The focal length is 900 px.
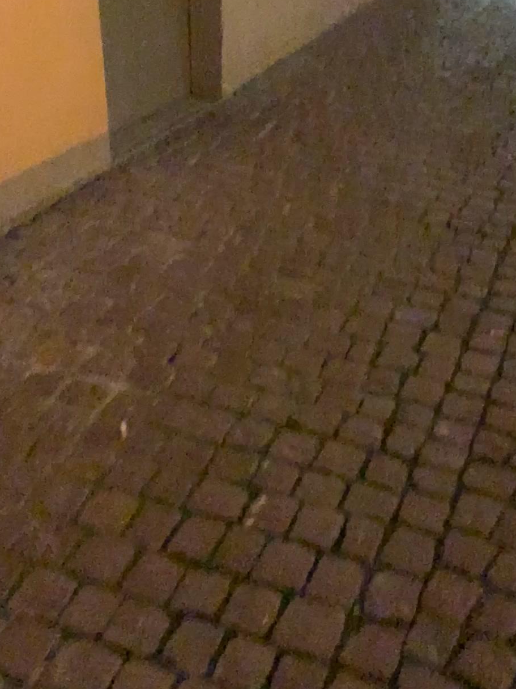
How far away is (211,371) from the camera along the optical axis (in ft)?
7.35

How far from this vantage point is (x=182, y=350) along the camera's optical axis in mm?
2315

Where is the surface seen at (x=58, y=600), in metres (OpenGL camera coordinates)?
(-0.35, -0.46, -1.64)

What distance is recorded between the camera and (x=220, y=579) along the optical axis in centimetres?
168

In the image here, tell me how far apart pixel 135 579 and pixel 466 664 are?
610 millimetres

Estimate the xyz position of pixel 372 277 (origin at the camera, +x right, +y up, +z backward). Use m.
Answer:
(0.34, 0.20, -2.68)

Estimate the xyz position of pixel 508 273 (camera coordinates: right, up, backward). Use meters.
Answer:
(0.77, 0.22, -2.72)

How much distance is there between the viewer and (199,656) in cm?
154

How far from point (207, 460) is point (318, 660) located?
56 cm

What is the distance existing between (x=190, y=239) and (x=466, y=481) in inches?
52.1

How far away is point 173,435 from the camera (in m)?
2.03

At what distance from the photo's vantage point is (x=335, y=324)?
2444mm

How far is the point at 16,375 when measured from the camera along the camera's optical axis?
2.21 meters

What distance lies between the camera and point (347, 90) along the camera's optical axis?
433cm

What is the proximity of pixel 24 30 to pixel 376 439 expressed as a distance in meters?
1.62

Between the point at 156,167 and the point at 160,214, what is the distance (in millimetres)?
443

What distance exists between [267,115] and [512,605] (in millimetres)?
2800

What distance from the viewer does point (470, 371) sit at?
7.45 ft
